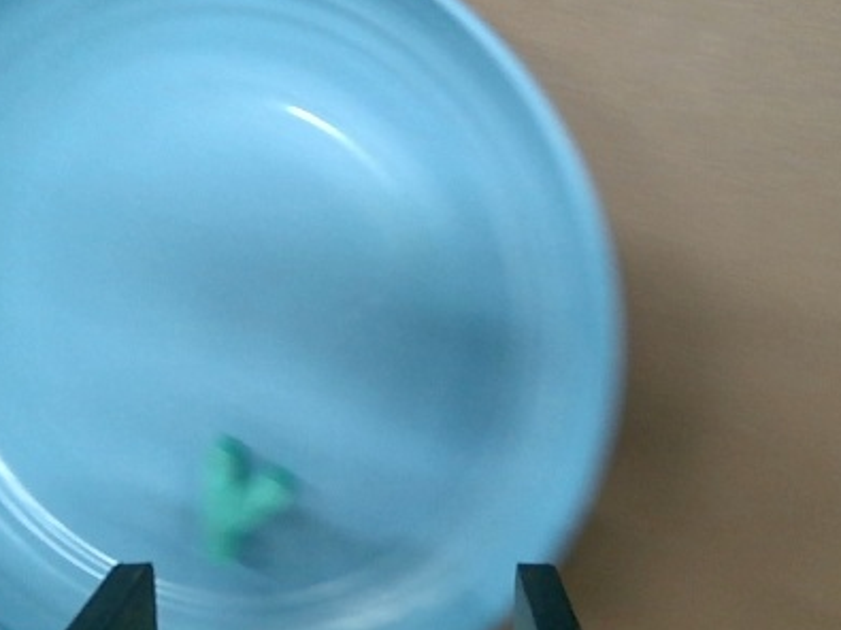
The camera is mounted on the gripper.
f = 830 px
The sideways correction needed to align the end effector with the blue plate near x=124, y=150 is 55mm to the left.
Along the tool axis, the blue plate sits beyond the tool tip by 51mm.
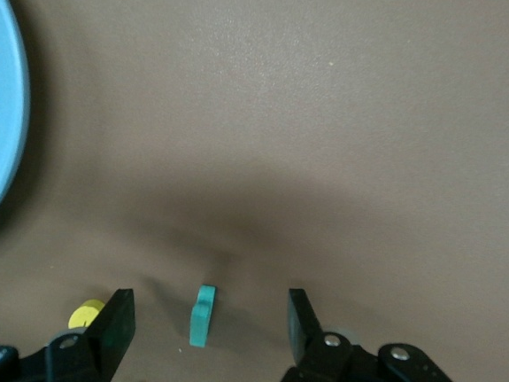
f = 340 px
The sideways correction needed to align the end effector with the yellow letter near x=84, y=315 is 68mm to the left.
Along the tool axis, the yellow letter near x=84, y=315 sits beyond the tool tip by 15mm.
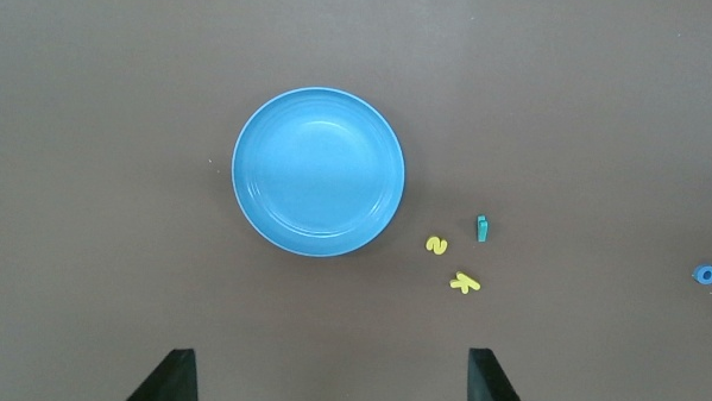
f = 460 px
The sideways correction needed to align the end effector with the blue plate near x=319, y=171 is 42mm to the left.
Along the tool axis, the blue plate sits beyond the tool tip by 390mm.
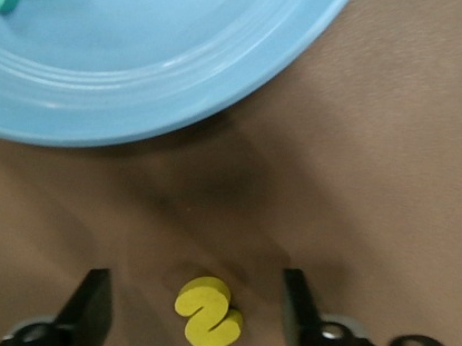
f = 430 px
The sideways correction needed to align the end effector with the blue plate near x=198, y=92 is 3mm to the right.
